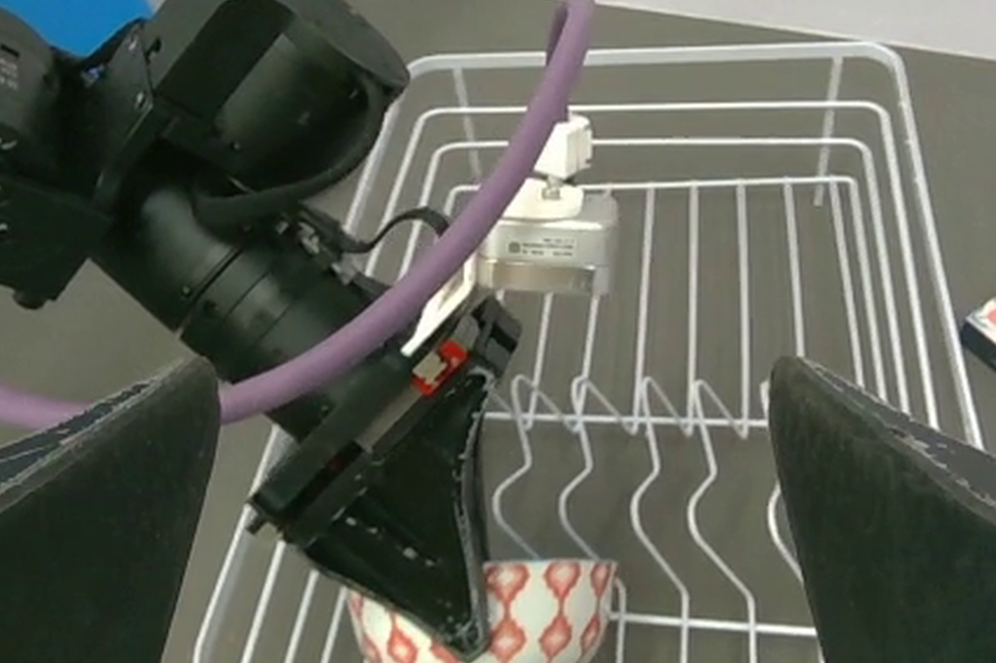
### How far off are the gripper fingertips from the patterned bowl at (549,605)?
Options: 23.9 centimeters | 10.9 centimeters | 5.0 centimeters | 52.5 centimeters
23.9 centimeters

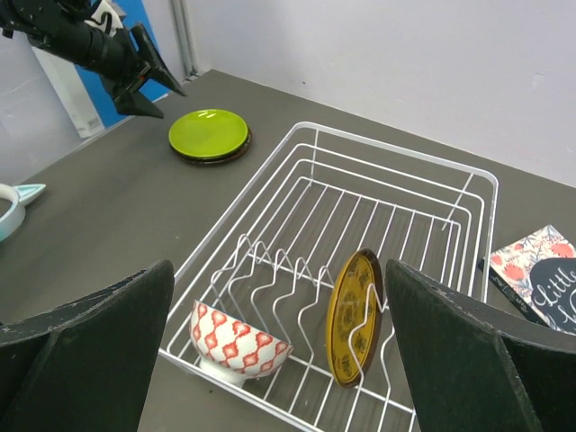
### How far off are the gripper fingertips from the patterned bowl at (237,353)?
Options: 41.0 centimeters | 20.3 centimeters | 10.0 centimeters | 82.8 centimeters
20.3 centimeters

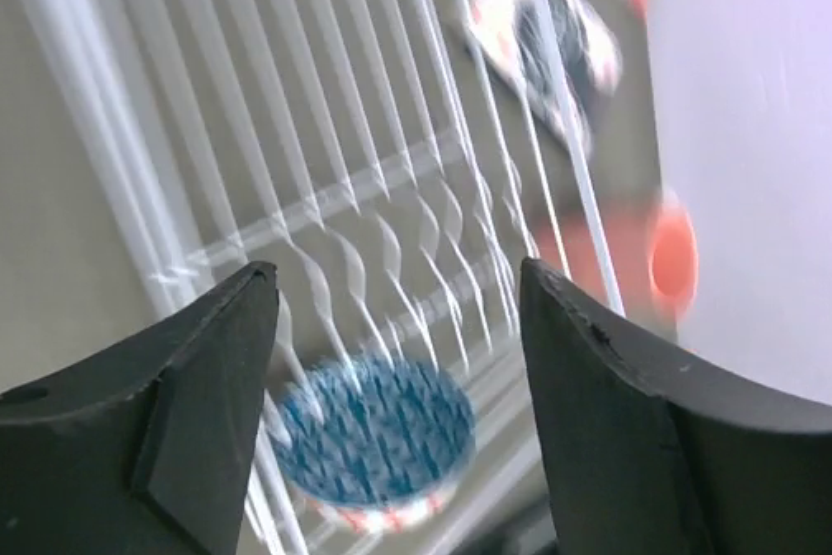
### How far off are the gripper fingertips from the patterned bowl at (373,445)?
Options: 18.3 centimeters | 27.3 centimeters
27.3 centimeters

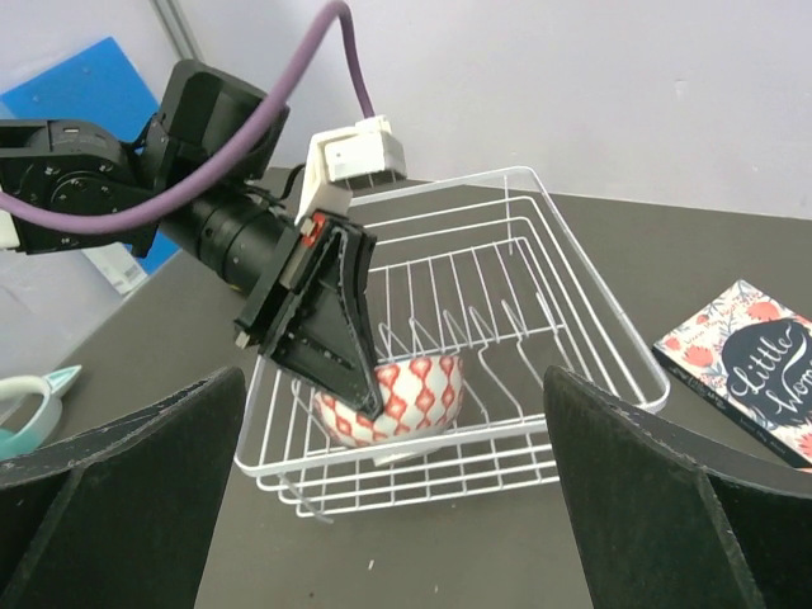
### How far off are the gripper fingertips from the patterned bowl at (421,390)?
Options: 18.0 centimeters | 29.1 centimeters | 47.0 centimeters
18.0 centimeters

